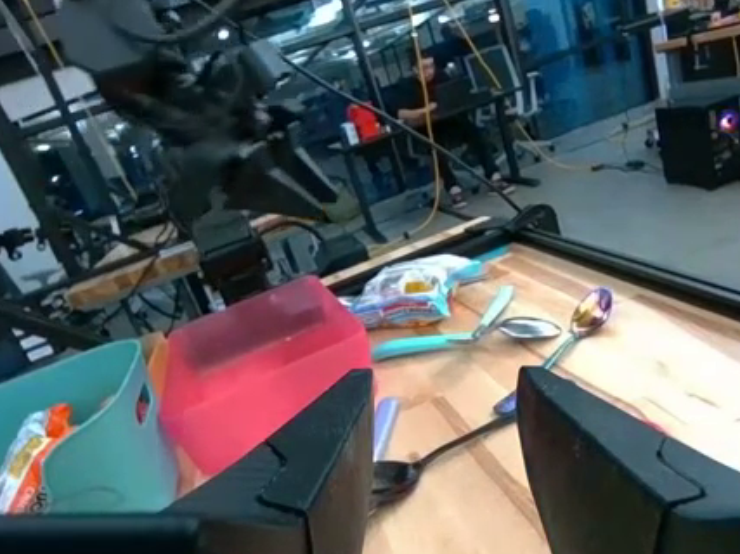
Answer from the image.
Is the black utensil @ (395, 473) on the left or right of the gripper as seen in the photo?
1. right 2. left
2. left
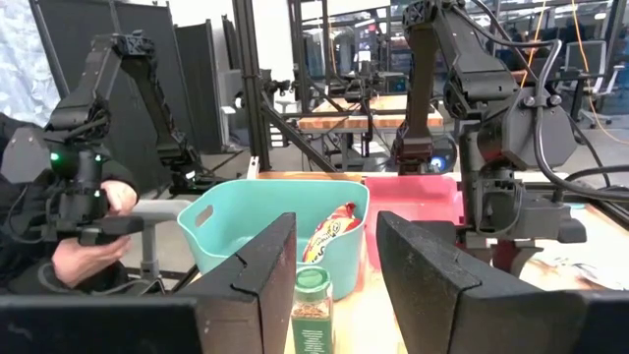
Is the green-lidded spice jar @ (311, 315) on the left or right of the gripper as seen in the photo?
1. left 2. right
1. left
